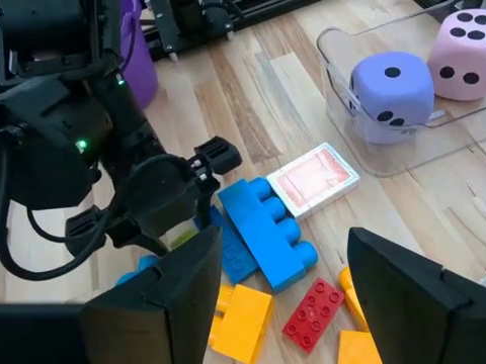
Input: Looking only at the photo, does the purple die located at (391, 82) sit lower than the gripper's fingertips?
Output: no
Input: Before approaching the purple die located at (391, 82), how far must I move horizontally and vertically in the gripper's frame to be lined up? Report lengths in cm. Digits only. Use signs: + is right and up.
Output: (+13.7, +3.3)
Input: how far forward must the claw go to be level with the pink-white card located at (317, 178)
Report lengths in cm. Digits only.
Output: 26.9
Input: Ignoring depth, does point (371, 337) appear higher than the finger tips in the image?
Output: no
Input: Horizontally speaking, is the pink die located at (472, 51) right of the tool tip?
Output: yes
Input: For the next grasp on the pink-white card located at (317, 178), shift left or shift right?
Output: right
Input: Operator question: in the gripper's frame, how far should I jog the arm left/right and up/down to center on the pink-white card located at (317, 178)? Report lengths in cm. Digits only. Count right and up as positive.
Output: (+6.1, -7.5)
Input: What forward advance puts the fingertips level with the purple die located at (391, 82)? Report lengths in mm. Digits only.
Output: 278
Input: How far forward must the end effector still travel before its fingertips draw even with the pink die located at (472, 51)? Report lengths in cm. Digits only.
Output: 30.4
